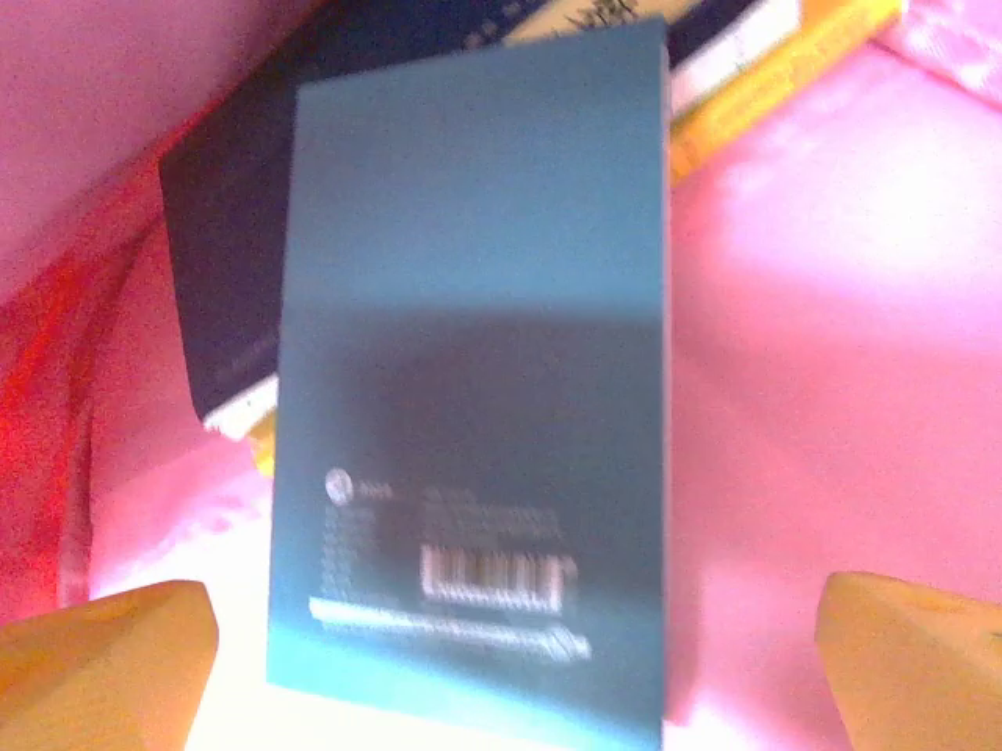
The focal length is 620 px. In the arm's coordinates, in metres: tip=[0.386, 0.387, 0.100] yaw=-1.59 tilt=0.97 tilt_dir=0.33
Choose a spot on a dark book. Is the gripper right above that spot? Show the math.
Dark book: at (221, 299)
Spot straight below the gripper: (583, 619)
Error right in the image ≈ -0.101 m
Error up in the image ≈ 0.090 m
Image right, in the arm's axes = (cos(yaw), sin(yaw)) = (cos(-1.59), sin(-1.59)) = (-0.019, -1.000)
Image up, in the arm's axes = (-sin(yaw), cos(yaw)) = (1.000, -0.019)
Move = error right * image right + error up * image up = -0.101 * (-0.019, -1.000) + 0.090 * (1.000, -0.019) = (0.092, 0.099) m
Goal = tip + move = (0.386, 0.387) + (0.092, 0.099) = (0.478, 0.486) m
Length of the move = sqrt(0.092^2 + 0.099^2) = 0.135 m
Lined up (within 0.02 m)? 0.135 >= 0.02, so no
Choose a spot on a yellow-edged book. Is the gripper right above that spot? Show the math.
Yellow-edged book: at (752, 94)
Spot straight below the gripper: (583, 619)
Error right in the image ≈ 0.049 m
Error up in the image ≈ 0.114 m
Image right, in the arm's axes = (cos(yaw), sin(yaw)) = (cos(-1.59), sin(-1.59)) = (-0.019, -1.000)
Image up, in the arm's axes = (-sin(yaw), cos(yaw)) = (1.000, -0.019)
Move = error right * image right + error up * image up = 0.049 * (-0.019, -1.000) + 0.114 * (1.000, -0.019) = (0.113, -0.051) m
Goal = tip + move = (0.386, 0.387) + (0.113, -0.051) = (0.499, 0.336) m
Length of the move = sqrt(0.113^2 + (-0.051)^2) = 0.124 m
Lined up (within 0.02 m)? 0.124 >= 0.02, so no
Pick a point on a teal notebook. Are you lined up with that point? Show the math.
Teal notebook: at (472, 393)
Spot straight below the gripper: (583, 619)
Error right in the image ≈ -0.017 m
Error up in the image ≈ 0.045 m
Image right, in the arm's axes = (cos(yaw), sin(yaw)) = (cos(-1.59), sin(-1.59)) = (-0.019, -1.000)
Image up, in the arm's axes = (-sin(yaw), cos(yaw)) = (1.000, -0.019)
Move = error right * image right + error up * image up = -0.017 * (-0.019, -1.000) + 0.045 * (1.000, -0.019) = (0.045, 0.016) m
Goal = tip + move = (0.386, 0.387) + (0.045, 0.016) = (0.431, 0.403) m
Length of the move = sqrt(0.045^2 + 0.016^2) = 0.048 m
Lined up (within 0.02 m)? 0.048 >= 0.02, so no
